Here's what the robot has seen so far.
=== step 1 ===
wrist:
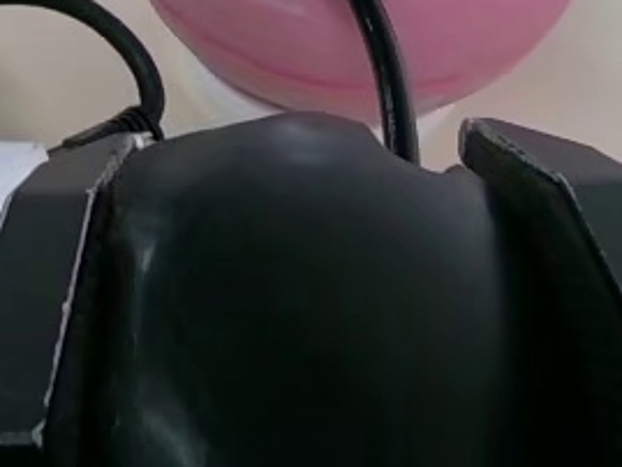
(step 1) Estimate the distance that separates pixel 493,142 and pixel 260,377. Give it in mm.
~33 mm
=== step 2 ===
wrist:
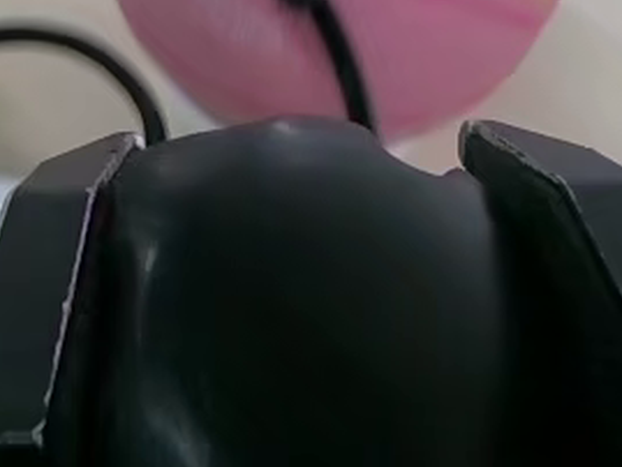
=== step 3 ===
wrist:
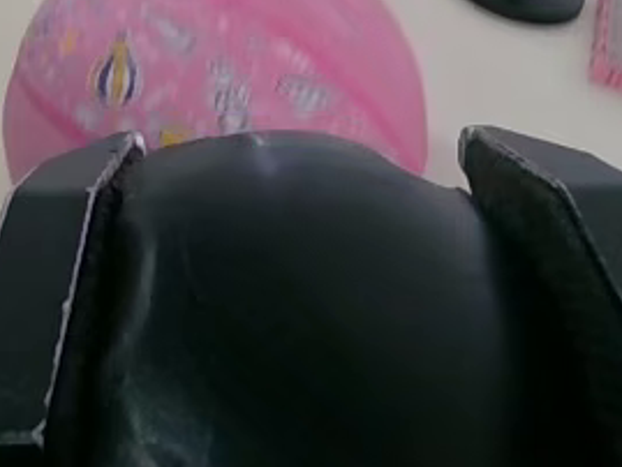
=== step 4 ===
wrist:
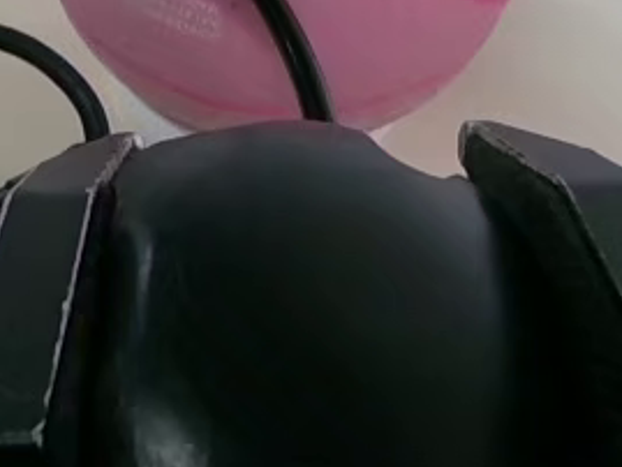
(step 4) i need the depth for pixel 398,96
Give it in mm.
~292 mm
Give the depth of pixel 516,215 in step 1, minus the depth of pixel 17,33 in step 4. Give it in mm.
-122 mm
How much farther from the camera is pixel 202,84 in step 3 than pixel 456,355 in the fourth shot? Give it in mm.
230 mm
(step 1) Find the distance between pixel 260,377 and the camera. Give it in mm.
~65 mm
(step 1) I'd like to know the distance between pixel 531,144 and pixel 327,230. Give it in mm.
~24 mm
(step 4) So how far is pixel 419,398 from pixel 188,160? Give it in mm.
~29 mm
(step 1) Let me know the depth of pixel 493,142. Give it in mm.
~84 mm
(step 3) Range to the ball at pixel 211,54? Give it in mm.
~301 mm
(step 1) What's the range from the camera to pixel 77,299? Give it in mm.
~65 mm
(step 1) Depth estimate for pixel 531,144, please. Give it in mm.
~82 mm
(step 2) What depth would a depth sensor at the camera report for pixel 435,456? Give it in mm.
~66 mm
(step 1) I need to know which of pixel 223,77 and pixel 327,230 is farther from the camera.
pixel 223,77
